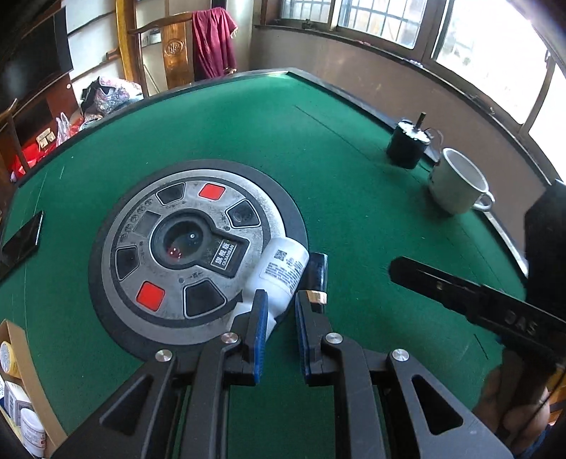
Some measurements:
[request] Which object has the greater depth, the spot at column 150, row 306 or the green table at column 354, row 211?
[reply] The green table at column 354, row 211, it's more distant.
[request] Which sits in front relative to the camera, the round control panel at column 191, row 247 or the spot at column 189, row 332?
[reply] The spot at column 189, row 332 is nearer the lens.
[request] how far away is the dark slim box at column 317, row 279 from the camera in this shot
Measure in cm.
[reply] Looks like 16.3 cm.
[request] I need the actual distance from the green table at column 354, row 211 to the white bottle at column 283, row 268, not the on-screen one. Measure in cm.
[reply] 12.2 cm
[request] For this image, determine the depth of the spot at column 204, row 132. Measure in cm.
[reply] 29.3 cm from the camera.
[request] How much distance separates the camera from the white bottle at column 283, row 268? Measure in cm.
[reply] 14.7 cm from the camera.
